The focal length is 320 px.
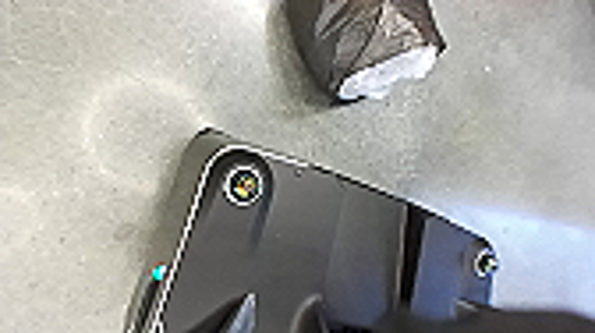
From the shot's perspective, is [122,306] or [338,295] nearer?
[338,295]

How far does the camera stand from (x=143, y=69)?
0.665 m

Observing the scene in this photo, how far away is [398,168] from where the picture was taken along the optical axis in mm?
960

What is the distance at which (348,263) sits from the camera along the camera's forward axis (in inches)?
22.42

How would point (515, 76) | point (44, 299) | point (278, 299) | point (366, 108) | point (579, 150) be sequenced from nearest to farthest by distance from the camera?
point (278, 299), point (44, 299), point (366, 108), point (515, 76), point (579, 150)

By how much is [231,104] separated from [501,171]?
997 millimetres

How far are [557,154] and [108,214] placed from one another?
1.590 meters

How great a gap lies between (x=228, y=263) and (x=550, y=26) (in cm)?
146.2

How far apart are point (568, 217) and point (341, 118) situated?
122.0 centimetres

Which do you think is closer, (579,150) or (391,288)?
(391,288)

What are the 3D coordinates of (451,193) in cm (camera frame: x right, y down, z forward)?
(51.1, 8.8, 106.5)

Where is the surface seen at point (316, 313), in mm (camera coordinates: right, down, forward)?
(30, 224, 489)

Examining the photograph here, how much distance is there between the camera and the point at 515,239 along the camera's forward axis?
1.232m

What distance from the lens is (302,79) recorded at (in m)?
0.798

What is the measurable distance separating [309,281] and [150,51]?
55.7cm

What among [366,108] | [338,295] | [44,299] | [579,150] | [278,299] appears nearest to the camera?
[278,299]

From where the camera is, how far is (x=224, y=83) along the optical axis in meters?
0.724

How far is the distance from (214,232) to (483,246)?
1.864ft

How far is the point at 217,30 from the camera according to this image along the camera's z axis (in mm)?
711

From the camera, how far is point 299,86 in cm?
79.5

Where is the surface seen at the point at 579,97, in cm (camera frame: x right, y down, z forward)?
(117.0, -28.8, 133.3)

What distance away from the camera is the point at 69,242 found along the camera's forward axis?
25.30 inches

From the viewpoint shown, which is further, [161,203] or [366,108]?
[366,108]
